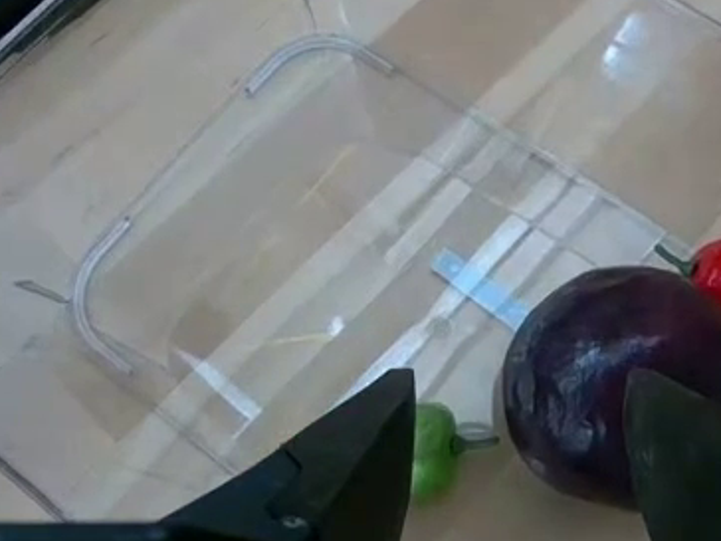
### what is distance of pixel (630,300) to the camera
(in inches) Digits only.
6.0

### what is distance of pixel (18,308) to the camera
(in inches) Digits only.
9.3

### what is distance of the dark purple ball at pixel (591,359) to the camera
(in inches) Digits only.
5.9

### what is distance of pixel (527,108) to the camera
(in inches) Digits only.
9.1

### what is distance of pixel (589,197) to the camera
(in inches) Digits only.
8.6

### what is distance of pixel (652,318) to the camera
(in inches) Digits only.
5.8

